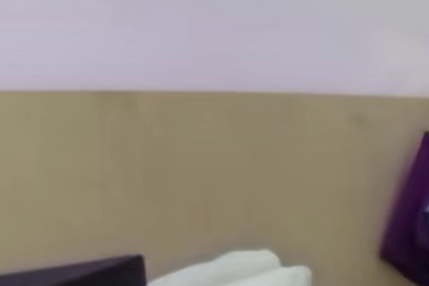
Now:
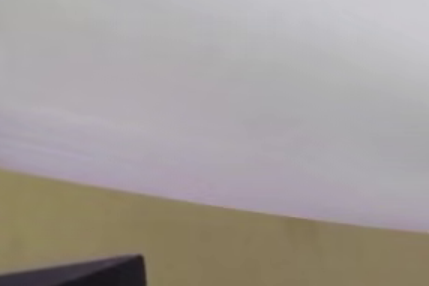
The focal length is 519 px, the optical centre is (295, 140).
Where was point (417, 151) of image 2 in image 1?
[269, 3]
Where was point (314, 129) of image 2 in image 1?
out of view
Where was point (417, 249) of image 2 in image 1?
[271, 112]
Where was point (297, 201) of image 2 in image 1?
[143, 76]
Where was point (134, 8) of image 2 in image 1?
out of view
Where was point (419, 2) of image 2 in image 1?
out of view
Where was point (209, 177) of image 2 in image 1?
[35, 62]
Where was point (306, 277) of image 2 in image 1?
[125, 158]
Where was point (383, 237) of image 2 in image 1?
[225, 102]
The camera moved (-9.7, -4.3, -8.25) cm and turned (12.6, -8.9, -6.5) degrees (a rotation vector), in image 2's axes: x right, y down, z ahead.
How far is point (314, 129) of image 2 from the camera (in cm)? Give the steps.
Same point in image 1: out of view, so can't triangulate
Estimated depth ≈ 65.0 cm
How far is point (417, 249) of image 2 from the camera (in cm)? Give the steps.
Same point in image 1: (271, 112)
Lens distortion: too large to triangulate
Estimated depth ≈ 63.6 cm
